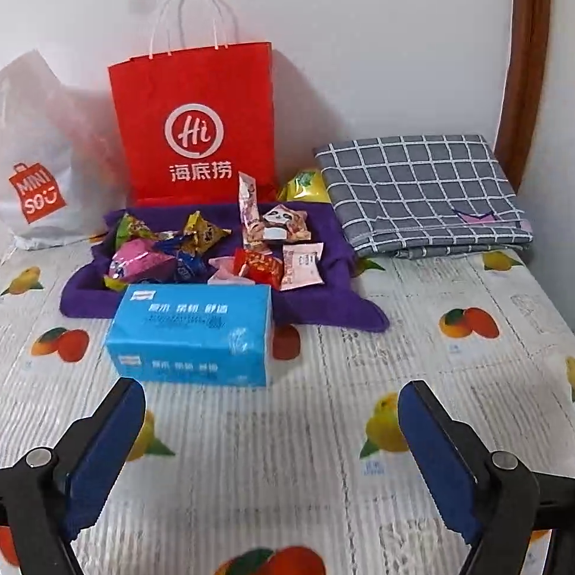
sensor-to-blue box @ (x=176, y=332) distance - 32.0 cm
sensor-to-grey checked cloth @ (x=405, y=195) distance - 53.5 cm
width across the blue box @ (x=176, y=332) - 9.8 cm
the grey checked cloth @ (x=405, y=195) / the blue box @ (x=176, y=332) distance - 40.6 cm
